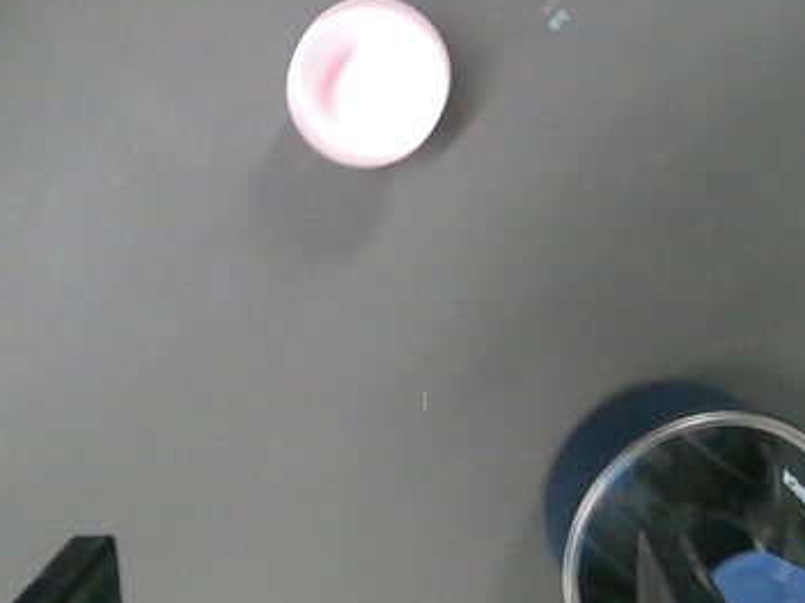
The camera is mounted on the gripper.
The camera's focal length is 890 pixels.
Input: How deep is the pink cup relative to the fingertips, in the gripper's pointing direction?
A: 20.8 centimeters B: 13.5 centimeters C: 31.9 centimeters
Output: C: 31.9 centimeters
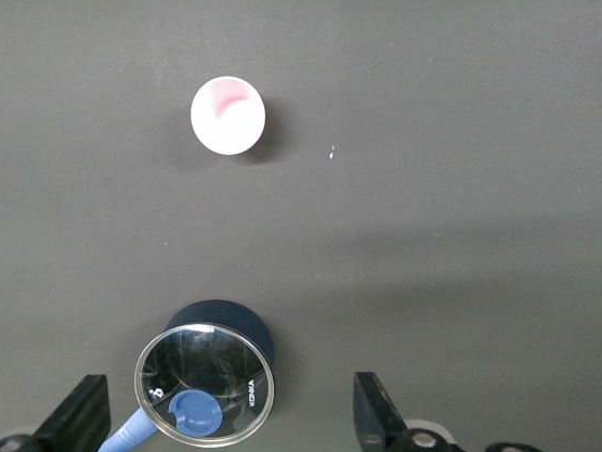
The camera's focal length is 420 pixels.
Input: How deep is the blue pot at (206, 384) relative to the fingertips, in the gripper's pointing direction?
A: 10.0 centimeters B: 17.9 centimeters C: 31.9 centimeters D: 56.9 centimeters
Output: C: 31.9 centimeters
